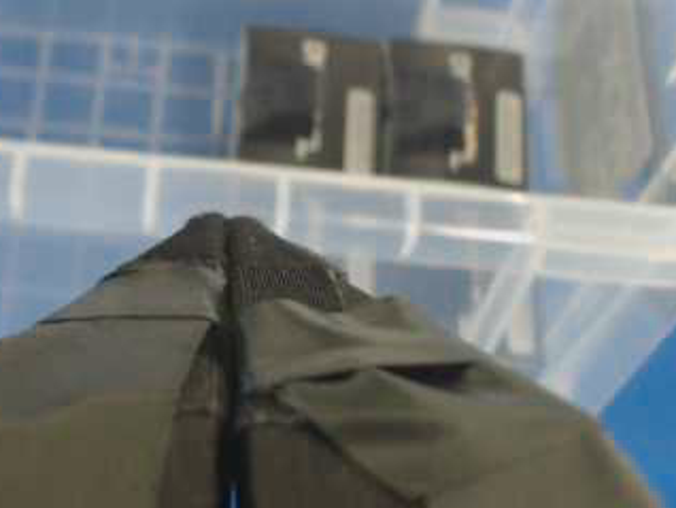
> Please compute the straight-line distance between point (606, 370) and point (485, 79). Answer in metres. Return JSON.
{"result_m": 0.126}
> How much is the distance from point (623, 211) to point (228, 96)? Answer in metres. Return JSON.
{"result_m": 0.219}
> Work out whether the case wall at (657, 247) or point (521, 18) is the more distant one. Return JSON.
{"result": "point (521, 18)"}
